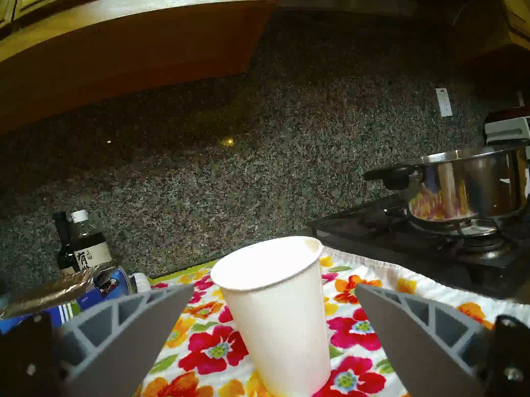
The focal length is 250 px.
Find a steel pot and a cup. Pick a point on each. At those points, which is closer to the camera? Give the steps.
Steel pot: at (469, 186), depth ~ 27.6 cm
Cup: at (275, 320), depth ~ 15.1 cm
Comparison: 15.1 < 27.6
Answer: cup
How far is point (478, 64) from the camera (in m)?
0.848
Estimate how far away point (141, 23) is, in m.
0.336
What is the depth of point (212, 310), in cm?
35.2
